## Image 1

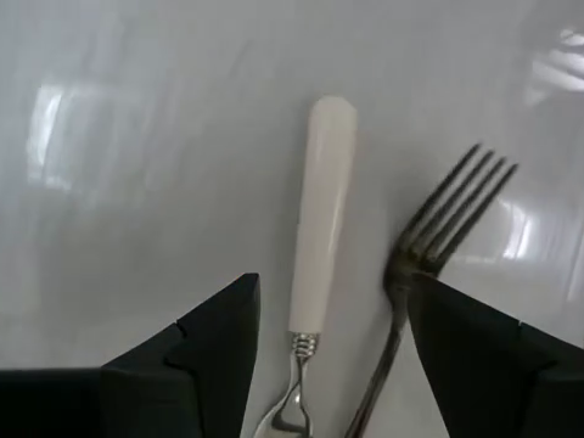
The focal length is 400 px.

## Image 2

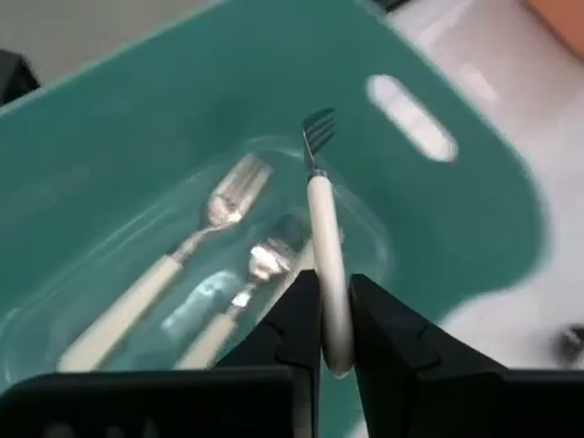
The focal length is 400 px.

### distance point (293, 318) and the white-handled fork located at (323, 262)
around 1.1 inches

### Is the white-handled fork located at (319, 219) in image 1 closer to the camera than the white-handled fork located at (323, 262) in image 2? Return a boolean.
false

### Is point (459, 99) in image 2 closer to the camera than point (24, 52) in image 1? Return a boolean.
false

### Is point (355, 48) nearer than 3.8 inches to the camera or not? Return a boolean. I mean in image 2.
false

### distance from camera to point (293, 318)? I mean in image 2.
around 3.0 inches

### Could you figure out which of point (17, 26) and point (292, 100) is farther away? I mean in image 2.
point (17, 26)

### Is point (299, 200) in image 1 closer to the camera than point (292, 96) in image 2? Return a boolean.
true

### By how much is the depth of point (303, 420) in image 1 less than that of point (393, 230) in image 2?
3.8 inches

